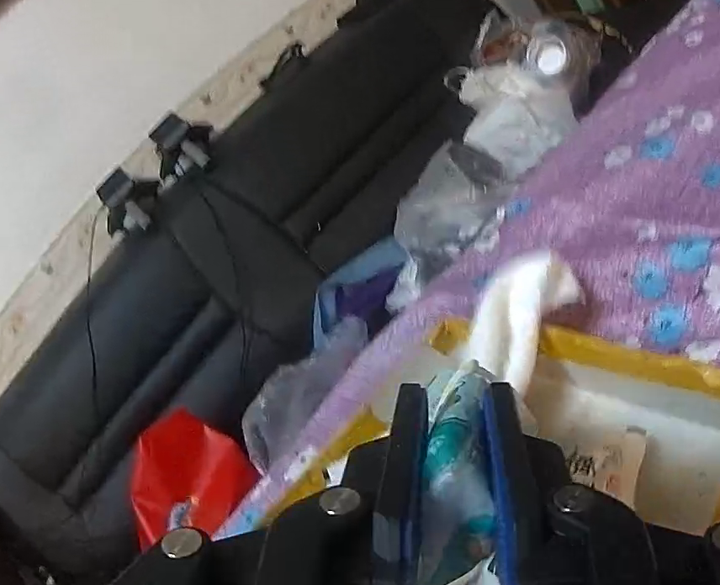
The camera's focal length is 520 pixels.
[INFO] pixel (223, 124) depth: 1.257 meters
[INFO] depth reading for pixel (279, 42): 1.272 meters
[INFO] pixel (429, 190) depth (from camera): 0.914 meters
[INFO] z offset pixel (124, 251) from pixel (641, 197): 0.792 meters
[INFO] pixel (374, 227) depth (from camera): 1.091 meters
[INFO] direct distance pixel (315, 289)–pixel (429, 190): 0.328 meters
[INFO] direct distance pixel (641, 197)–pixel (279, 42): 1.231 meters
